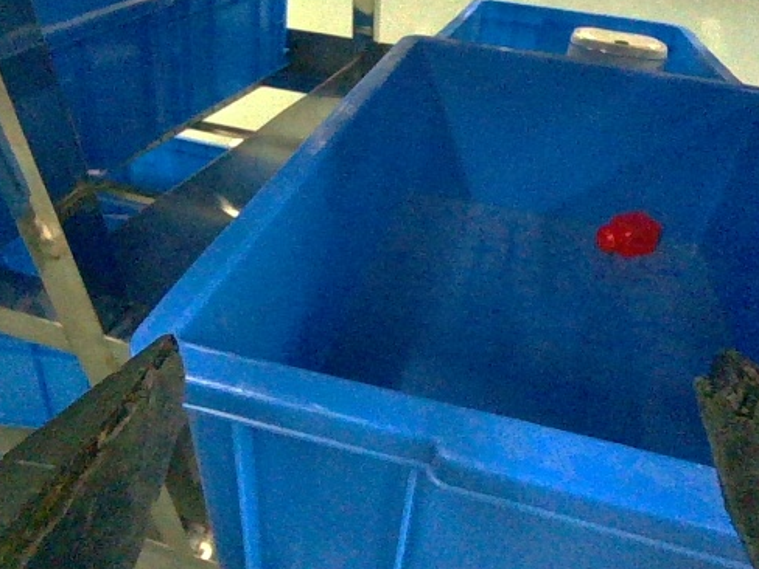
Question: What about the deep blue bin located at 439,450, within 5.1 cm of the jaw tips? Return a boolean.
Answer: false

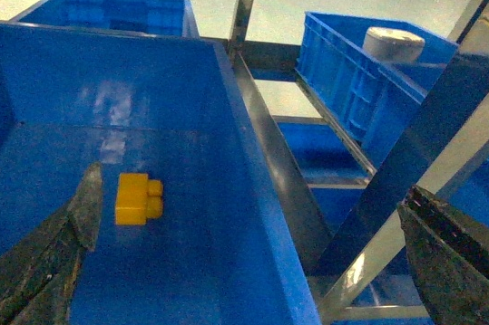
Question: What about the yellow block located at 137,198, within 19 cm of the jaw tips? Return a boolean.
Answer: false

